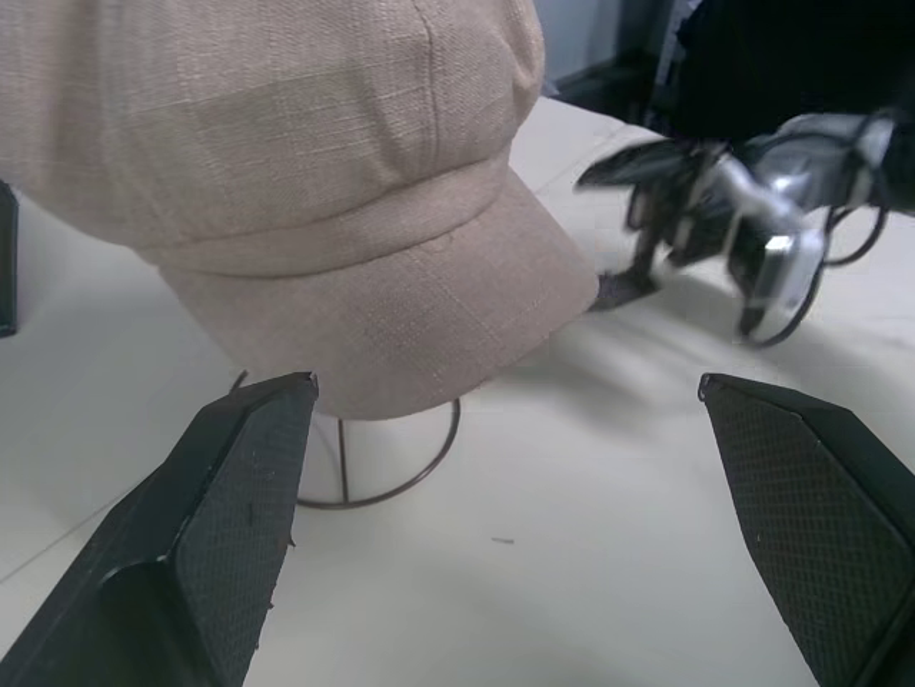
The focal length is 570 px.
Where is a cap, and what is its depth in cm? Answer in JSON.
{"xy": [315, 186], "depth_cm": 15.4}
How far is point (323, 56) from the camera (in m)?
0.135
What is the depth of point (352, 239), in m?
0.175
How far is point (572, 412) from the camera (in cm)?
36.9
